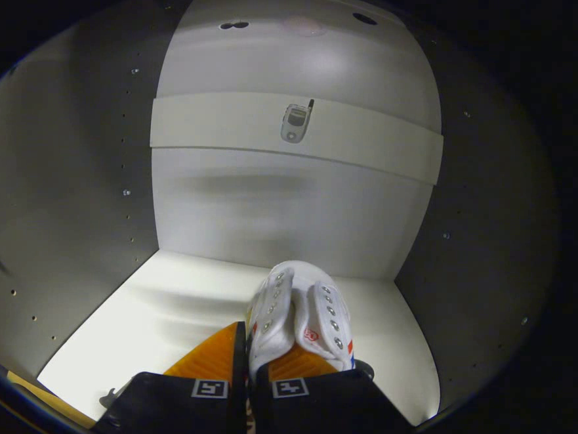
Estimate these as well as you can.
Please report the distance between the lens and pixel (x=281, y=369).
The camera is 76 mm from pixel (x=281, y=369).

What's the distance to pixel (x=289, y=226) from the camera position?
Roughly 238 mm.

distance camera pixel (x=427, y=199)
224 mm, roughly.

